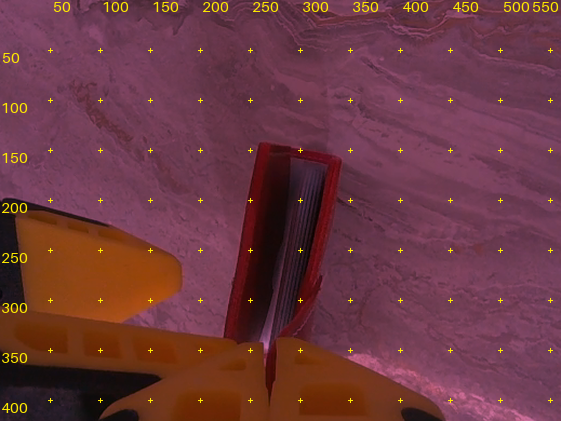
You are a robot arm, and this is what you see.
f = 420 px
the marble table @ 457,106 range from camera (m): 0.17
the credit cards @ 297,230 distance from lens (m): 0.18
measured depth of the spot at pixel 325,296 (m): 0.20
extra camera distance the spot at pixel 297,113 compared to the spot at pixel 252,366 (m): 0.12
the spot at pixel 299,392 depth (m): 0.07
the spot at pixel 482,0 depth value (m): 0.16
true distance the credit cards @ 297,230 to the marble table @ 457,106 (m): 0.08
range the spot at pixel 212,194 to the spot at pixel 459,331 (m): 0.13
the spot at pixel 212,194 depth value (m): 0.22
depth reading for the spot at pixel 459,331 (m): 0.17
